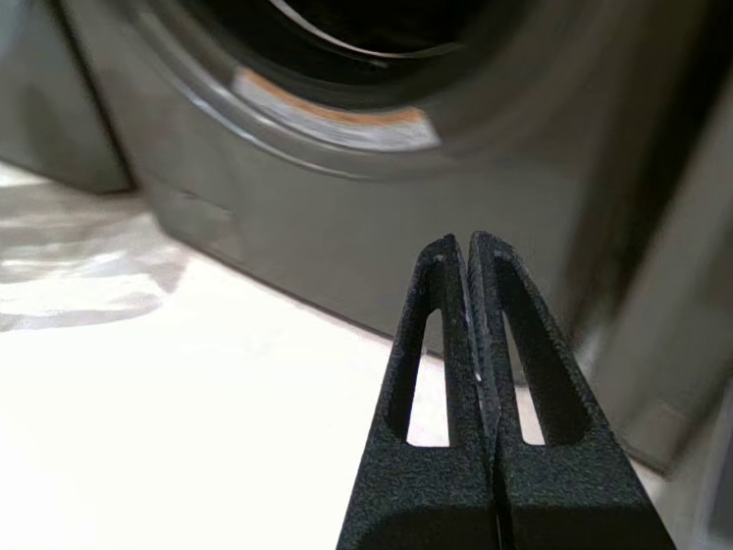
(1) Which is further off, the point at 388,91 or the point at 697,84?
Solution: The point at 388,91
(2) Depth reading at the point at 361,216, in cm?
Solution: 70.2 centimetres
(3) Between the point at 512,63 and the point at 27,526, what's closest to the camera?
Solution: The point at 512,63
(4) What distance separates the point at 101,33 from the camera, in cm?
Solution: 73.9 centimetres
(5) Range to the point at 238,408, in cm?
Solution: 83.2 centimetres
